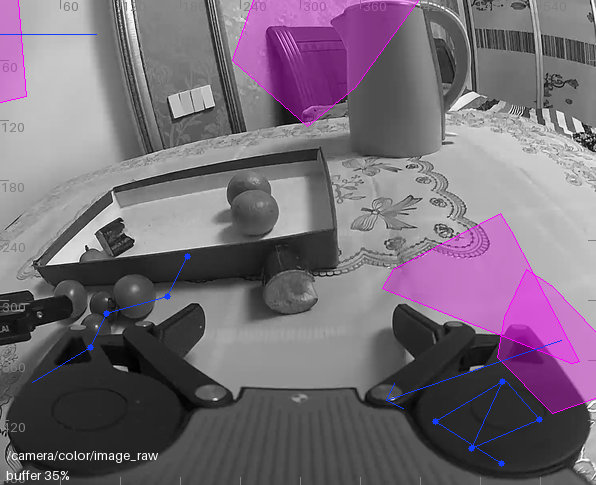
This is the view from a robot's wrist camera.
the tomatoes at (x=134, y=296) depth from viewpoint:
19.4 centimeters.
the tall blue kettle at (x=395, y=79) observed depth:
35.1 centimeters.
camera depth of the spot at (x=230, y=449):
4.2 centimeters.
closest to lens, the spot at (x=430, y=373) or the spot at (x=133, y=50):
The spot at (x=430, y=373).
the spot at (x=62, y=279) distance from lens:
24.1 centimeters.
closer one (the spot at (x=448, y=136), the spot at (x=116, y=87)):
The spot at (x=448, y=136).
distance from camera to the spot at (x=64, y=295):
19.5 centimeters.
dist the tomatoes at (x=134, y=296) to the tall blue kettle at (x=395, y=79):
39.7 centimeters.
